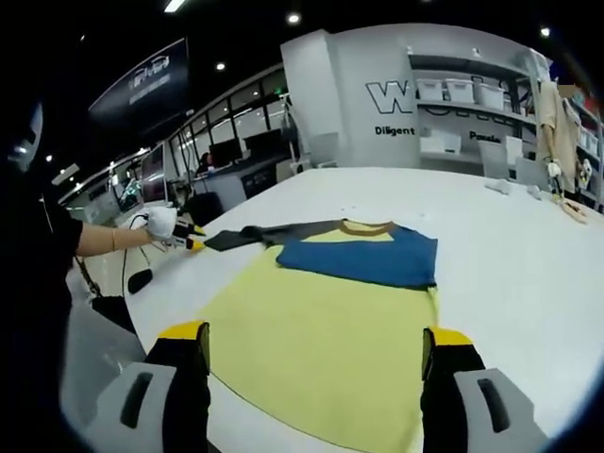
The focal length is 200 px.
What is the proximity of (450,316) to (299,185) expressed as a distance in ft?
2.706

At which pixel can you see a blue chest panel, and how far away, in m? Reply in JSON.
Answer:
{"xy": [363, 256], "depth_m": 0.363}

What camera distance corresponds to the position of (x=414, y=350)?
188 millimetres

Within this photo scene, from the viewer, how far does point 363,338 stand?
0.730ft

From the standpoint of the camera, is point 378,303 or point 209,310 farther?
point 209,310

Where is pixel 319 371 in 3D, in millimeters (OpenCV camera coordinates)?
(7, 155, 193)

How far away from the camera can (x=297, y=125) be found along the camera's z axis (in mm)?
2364

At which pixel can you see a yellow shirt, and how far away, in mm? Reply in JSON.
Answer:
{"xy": [321, 330], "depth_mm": 245}

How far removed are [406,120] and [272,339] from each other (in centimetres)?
269.5

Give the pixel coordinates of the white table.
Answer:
[529, 245]

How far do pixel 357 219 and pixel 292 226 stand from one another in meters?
0.170

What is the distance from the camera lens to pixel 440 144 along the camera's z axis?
156.0 cm

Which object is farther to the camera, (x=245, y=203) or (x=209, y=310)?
(x=245, y=203)

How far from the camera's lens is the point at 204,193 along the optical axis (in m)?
2.400

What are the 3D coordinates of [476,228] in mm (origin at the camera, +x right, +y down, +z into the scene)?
(400, -20, 371)

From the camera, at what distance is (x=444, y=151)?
1.573m

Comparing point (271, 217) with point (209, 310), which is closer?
point (209, 310)

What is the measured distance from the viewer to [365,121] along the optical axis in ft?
7.439

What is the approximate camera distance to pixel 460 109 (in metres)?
1.567

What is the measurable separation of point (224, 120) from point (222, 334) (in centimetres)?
495.9
